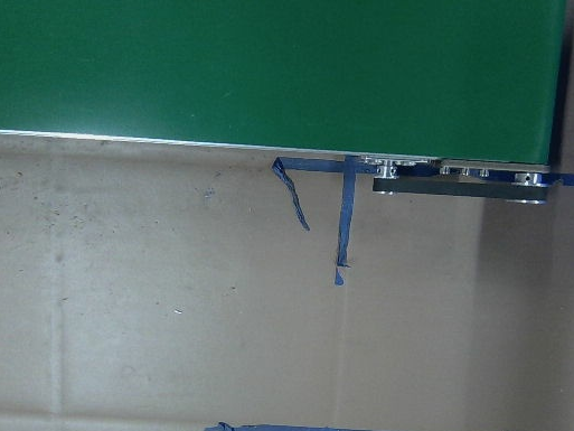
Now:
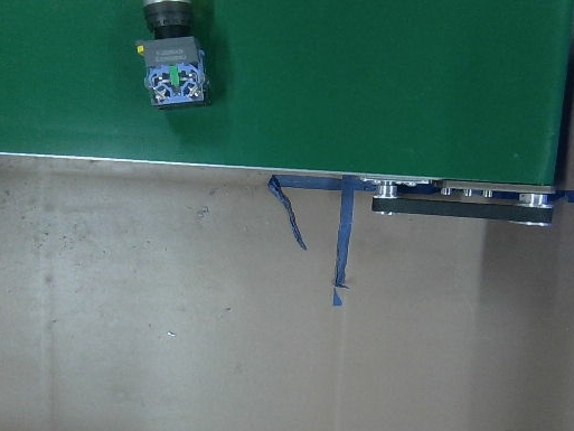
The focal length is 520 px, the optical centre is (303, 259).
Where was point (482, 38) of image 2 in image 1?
out of view
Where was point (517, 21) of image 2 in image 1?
out of view
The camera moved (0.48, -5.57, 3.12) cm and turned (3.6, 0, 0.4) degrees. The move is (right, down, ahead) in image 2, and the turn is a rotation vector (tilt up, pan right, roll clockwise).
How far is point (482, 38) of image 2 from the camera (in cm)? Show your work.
Same point in image 1: out of view, so can't triangulate
Estimated depth ≈ 33.4 cm
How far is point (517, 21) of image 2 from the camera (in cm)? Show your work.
Same point in image 1: out of view, so can't triangulate
Estimated depth ≈ 33.4 cm
